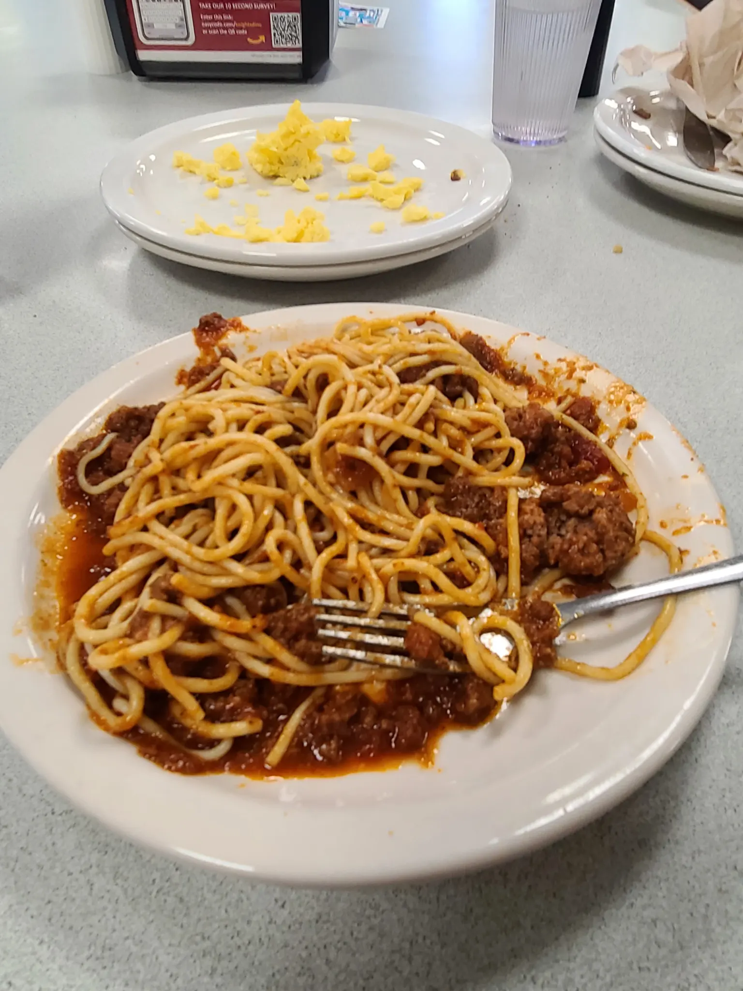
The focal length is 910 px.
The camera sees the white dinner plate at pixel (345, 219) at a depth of 0.497 metres.
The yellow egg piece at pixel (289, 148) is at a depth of 0.532 metres.
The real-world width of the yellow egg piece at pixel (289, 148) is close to 0.044 metres.
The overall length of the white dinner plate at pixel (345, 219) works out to 0.231 metres.
